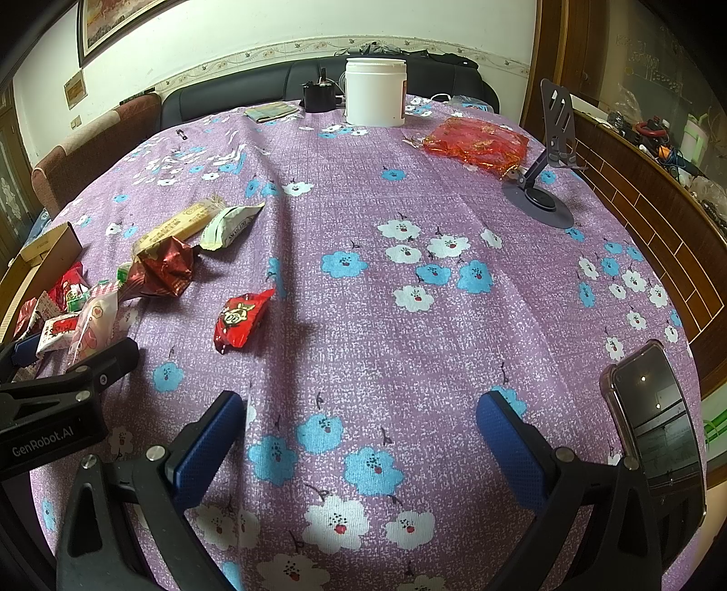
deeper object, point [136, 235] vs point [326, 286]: point [136, 235]
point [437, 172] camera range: 9 in
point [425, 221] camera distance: 7 in
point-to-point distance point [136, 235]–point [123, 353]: 6 in
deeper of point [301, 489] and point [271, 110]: point [271, 110]
